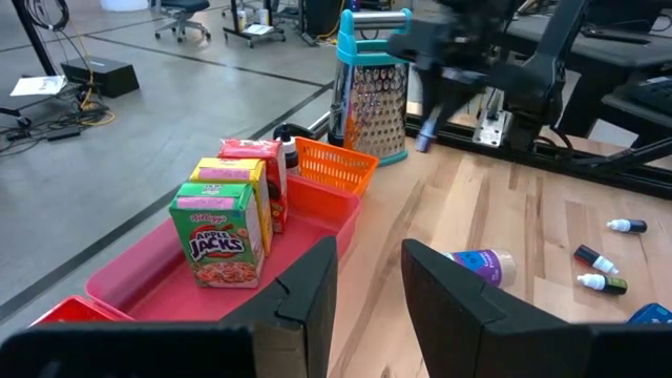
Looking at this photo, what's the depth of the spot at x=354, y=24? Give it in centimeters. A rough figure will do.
The depth is 49 cm.
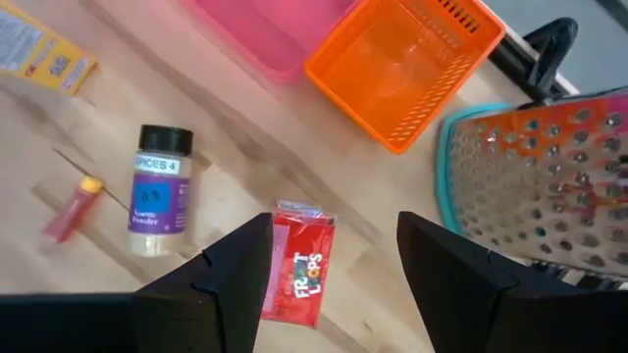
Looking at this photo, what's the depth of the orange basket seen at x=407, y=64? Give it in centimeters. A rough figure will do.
The depth is 33 cm.
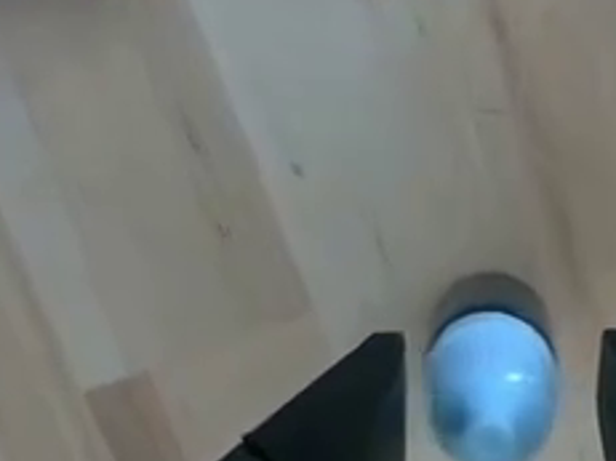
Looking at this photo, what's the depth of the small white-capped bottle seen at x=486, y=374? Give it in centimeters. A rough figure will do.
The depth is 10 cm.
